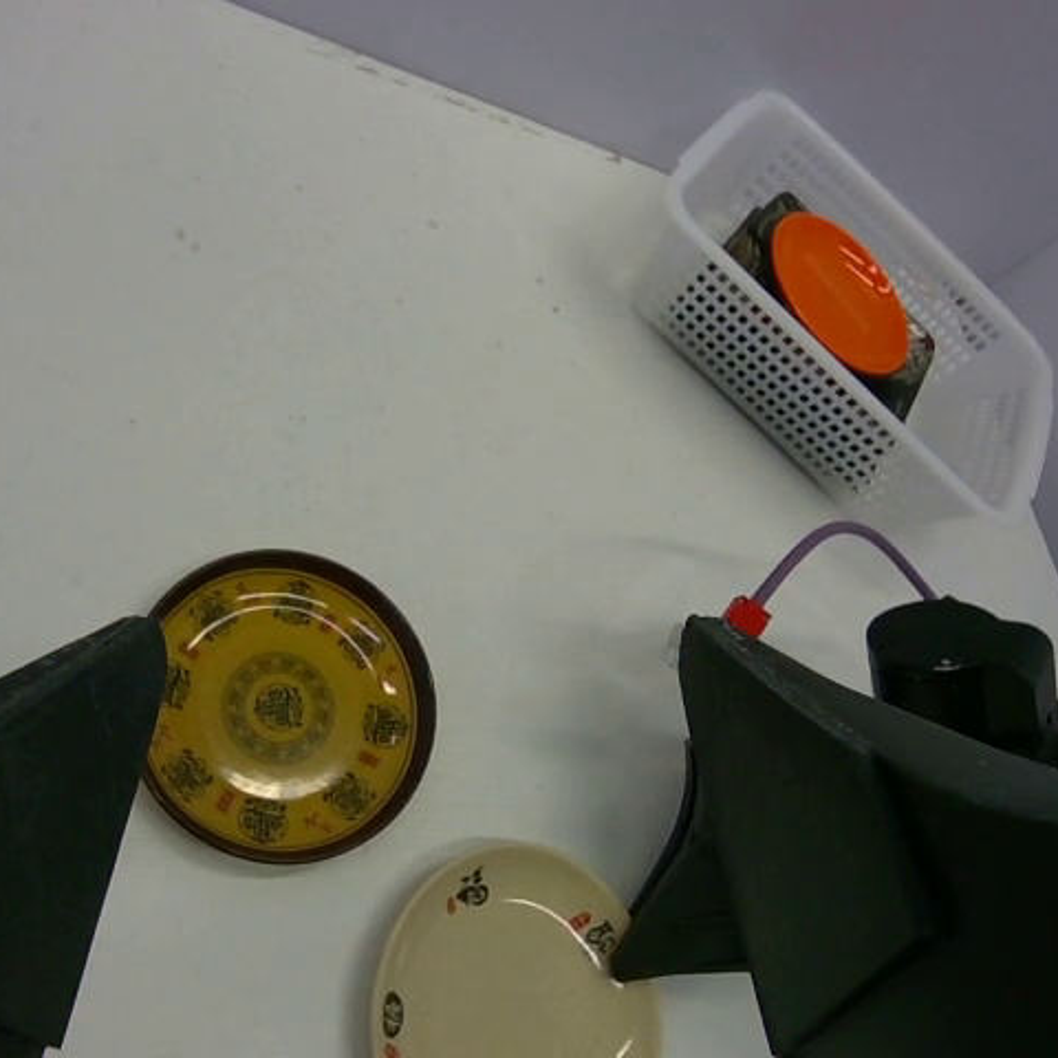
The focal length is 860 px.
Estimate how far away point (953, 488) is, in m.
0.58
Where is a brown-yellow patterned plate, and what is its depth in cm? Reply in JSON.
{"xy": [294, 737], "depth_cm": 40.6}
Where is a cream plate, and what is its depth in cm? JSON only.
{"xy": [494, 964], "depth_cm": 40.0}
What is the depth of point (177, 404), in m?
0.46
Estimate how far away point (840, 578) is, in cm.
63.7
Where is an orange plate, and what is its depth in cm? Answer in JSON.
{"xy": [836, 287], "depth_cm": 66.6}
